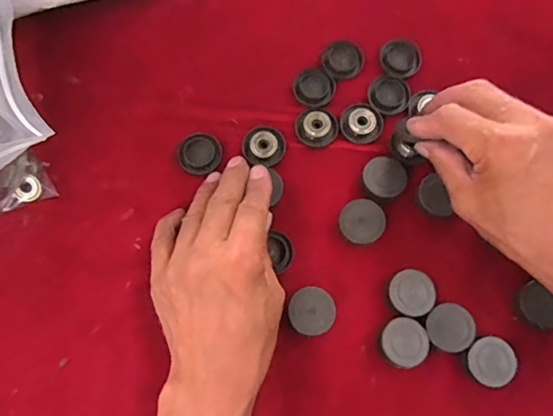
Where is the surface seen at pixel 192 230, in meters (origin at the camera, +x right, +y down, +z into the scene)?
(-0.055, 0.015, 0.323)

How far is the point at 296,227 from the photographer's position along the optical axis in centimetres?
36.5

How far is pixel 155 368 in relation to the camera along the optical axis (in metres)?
0.349

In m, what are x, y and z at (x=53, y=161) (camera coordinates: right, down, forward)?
(-0.172, -0.036, 0.378)

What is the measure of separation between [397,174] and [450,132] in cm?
6.4

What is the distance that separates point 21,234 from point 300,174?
0.699 feet

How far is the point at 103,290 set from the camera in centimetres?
35.6

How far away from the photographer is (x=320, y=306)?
33.8 cm

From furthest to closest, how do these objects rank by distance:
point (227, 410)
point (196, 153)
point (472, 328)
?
point (196, 153) > point (472, 328) > point (227, 410)

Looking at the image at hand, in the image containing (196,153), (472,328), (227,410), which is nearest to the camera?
(227,410)

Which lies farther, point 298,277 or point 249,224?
point 298,277

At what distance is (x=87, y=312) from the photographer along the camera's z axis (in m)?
0.352

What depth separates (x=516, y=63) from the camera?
0.404 metres

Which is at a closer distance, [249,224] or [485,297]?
[249,224]

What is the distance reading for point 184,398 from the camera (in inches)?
11.50

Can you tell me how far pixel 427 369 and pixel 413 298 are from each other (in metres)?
0.051

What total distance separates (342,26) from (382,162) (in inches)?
5.09

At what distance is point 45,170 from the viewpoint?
0.376 metres

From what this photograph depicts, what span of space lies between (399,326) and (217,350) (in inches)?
5.03

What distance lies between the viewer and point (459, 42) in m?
0.406

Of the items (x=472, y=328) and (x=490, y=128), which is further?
(x=472, y=328)

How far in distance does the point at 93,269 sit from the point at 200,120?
13.9cm

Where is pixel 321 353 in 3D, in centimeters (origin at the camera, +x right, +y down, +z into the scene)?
(3.1, 10.1, 34.1)
